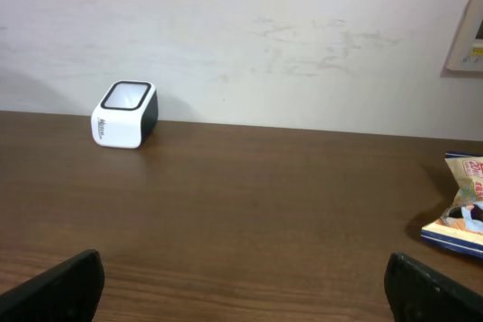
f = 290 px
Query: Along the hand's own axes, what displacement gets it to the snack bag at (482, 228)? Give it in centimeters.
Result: 26.9 to the right, 13.5 down, 19.5 forward
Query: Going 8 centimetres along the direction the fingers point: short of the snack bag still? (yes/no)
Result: yes
